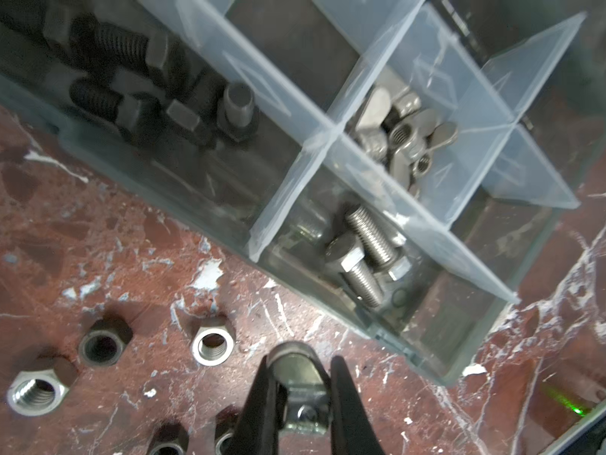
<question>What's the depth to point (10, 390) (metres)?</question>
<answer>0.134m</answer>
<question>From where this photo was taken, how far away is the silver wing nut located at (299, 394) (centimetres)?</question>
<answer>8.2cm</answer>
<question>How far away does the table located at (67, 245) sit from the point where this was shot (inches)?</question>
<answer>5.5in</answer>
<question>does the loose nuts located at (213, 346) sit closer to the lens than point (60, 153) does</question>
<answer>no</answer>
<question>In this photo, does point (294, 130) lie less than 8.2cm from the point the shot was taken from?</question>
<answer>no</answer>
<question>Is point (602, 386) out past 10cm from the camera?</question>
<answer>yes</answer>
